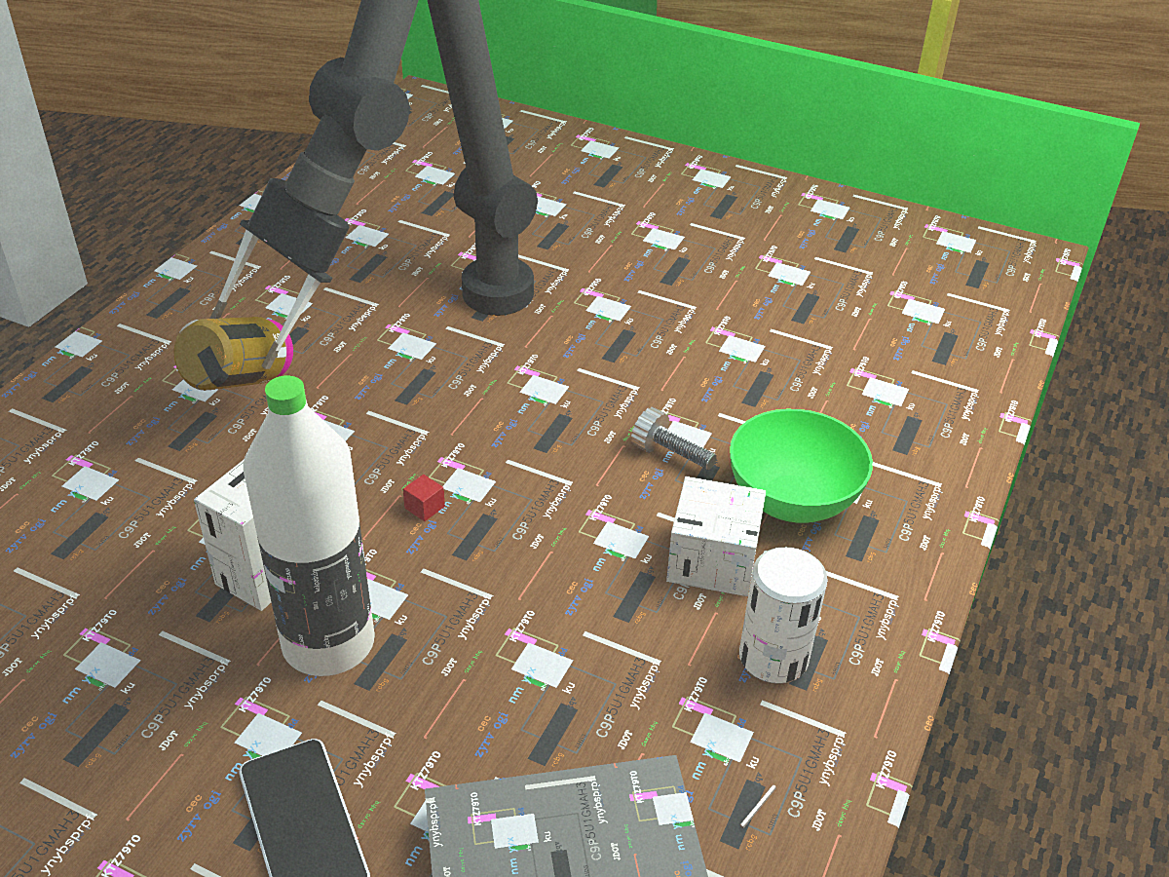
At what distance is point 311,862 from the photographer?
1031 mm

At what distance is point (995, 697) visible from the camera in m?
2.175

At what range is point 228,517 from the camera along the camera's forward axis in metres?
1.163

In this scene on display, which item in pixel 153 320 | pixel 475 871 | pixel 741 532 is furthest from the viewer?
pixel 153 320

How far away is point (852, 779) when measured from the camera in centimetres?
111.2

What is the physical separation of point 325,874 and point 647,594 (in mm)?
411

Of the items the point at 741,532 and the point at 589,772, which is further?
the point at 741,532

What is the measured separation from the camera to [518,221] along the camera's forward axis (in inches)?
60.20

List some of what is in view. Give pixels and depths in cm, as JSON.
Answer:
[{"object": "bottle", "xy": [309, 534], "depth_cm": 105.6}]

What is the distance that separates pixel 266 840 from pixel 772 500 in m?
0.577

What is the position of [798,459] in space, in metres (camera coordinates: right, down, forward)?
(0.235, 0.023, 1.398)

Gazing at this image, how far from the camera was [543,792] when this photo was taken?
1.057 meters

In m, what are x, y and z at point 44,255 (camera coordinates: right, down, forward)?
(-1.208, -0.409, 2.845)

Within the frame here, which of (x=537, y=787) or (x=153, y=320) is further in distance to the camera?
(x=153, y=320)

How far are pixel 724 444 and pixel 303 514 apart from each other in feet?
1.816

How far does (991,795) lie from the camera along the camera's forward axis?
2.032 meters

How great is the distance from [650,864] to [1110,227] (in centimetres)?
278.1

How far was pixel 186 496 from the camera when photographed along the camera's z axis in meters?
1.350
